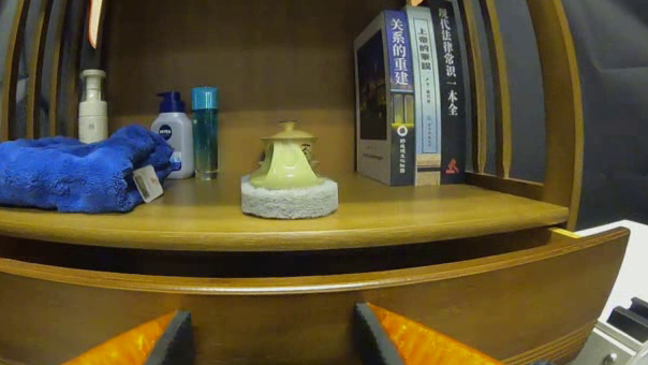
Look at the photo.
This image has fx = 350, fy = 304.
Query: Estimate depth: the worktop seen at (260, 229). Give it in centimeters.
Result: ~22.7 cm
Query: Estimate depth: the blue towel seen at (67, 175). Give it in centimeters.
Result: ~22.0 cm
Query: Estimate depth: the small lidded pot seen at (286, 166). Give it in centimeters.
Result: ~26.4 cm
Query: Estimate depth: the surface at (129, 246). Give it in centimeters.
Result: ~20.2 cm
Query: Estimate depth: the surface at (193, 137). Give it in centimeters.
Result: ~46.8 cm
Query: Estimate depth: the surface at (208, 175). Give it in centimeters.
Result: ~47.7 cm
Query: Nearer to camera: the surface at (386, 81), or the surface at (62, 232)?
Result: The surface at (62, 232)
